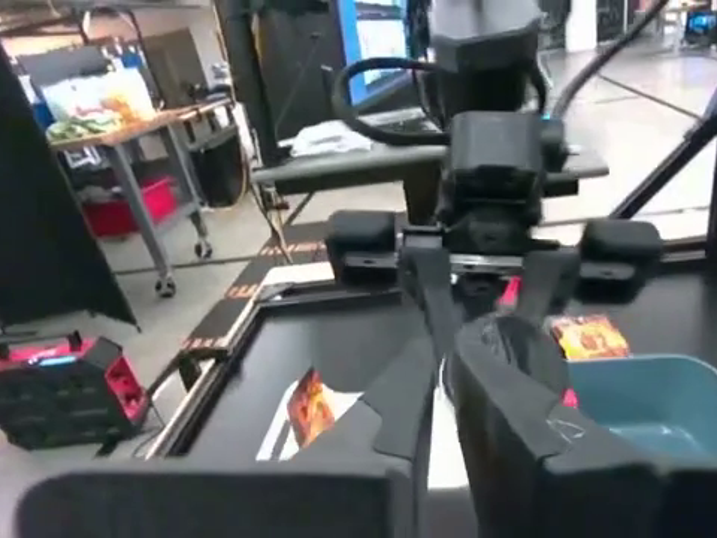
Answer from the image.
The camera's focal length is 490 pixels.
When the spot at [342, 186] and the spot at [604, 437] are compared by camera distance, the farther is the spot at [342, 186].
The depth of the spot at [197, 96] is 5.45m.
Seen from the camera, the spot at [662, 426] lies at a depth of 0.44m.
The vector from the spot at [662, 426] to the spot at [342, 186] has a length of 0.82m.
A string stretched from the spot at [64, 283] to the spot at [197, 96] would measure 3.26m.
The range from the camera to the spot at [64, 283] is 2.85m.
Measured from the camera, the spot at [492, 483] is 0.07m away.
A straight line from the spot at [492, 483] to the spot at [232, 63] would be 1.19m long.
